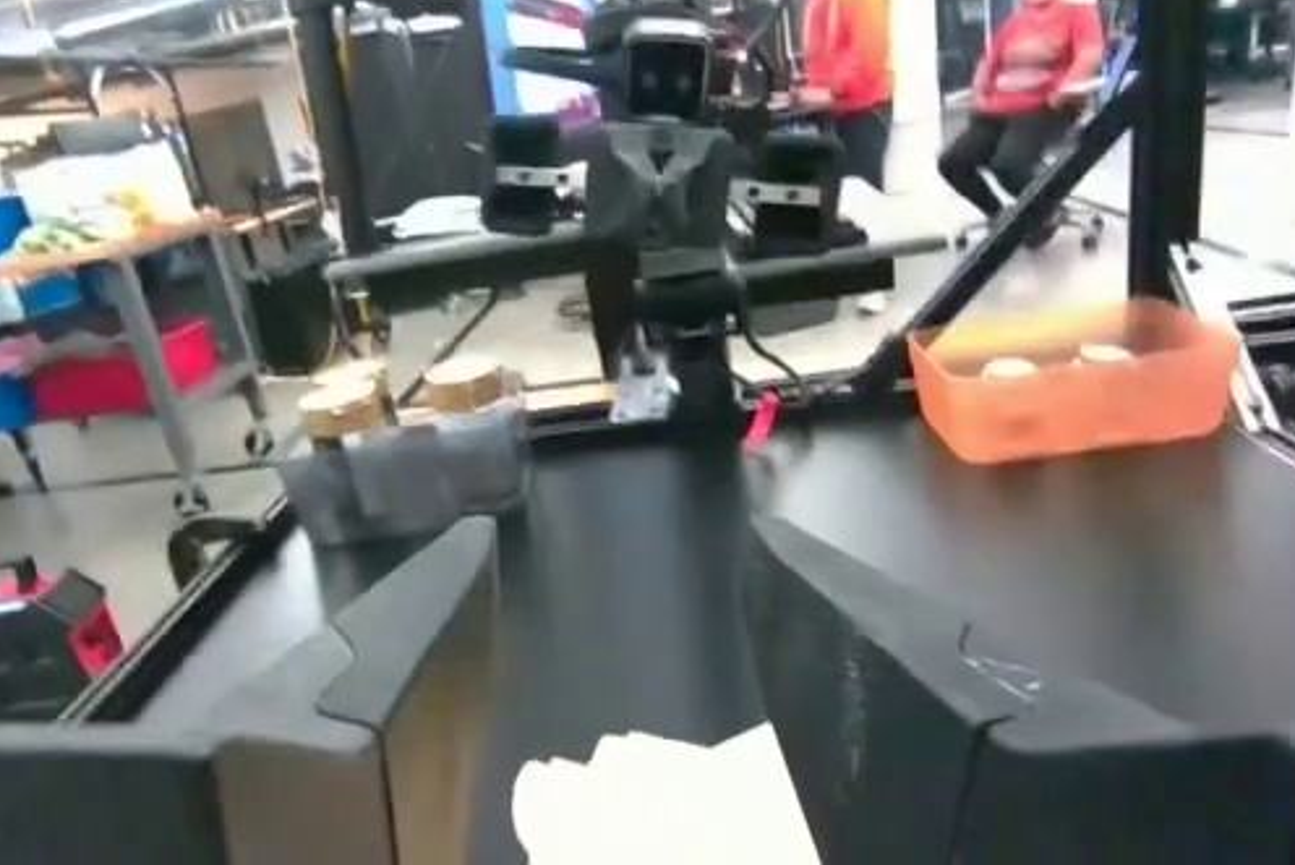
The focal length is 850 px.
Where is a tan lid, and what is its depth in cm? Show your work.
Pixel: (338, 406)
Edges: (301, 419), (379, 400)
Span in pixels = sqrt((379 - 301)^2 + (419 - 400)^2) = 80 px
Actual span ≈ 6.1 cm
Depth = focal length * actual span / span in pixels = 850 * 6.1 / 80 = 64.8 cm
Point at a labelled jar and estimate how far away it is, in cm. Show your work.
Pixel: (476, 406)
Edges: (461, 355), (506, 511)
Span in pixels = sqrt((506 - 461)^2 + (511 - 355)^2) = 162 px
Actual span ≈ 12.4 cm
Depth = focal length * actual span / span in pixels = 850 * 12.4 / 162 = 65.1 cm
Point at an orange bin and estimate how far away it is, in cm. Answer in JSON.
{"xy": [1097, 403], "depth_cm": 56.6}
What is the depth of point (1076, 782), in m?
0.049
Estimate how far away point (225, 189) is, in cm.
496.8
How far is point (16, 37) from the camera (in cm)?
432.0
